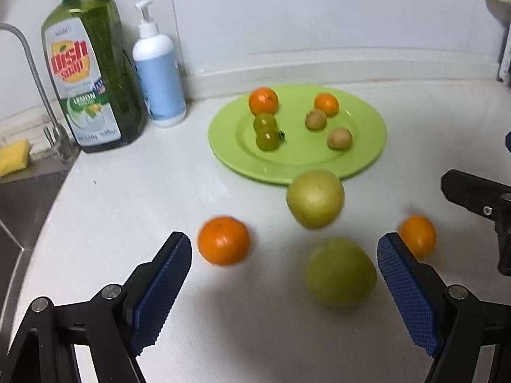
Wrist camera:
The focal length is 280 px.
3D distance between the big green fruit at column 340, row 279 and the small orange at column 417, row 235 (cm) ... 8.1
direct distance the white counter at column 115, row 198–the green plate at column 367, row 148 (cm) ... 29.6
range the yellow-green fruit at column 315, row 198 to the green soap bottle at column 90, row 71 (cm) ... 30.8
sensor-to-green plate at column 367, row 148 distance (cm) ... 30.7
